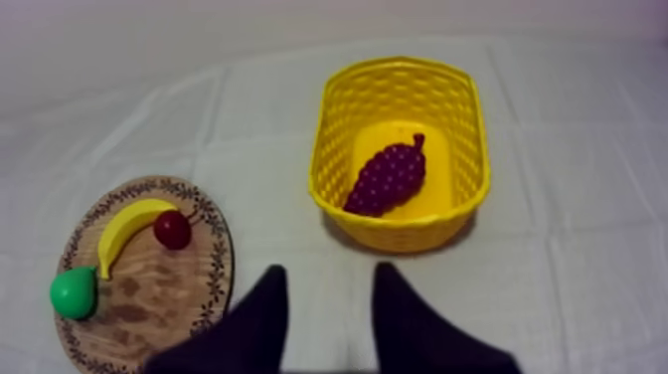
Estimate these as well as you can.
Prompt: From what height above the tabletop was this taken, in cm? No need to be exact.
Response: It's 41cm up.

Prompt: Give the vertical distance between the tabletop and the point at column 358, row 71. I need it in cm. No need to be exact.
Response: Its height is 10cm.

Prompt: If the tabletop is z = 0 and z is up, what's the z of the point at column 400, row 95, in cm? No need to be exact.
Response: Its height is 5cm.

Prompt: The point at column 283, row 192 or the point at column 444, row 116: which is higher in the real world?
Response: The point at column 444, row 116 is higher.

